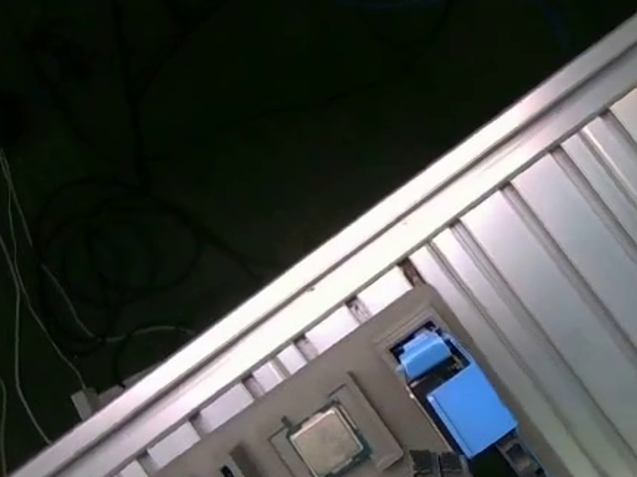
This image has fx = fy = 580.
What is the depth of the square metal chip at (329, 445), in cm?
33.8
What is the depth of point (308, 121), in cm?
122.4
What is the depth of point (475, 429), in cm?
19.9
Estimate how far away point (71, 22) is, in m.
1.238
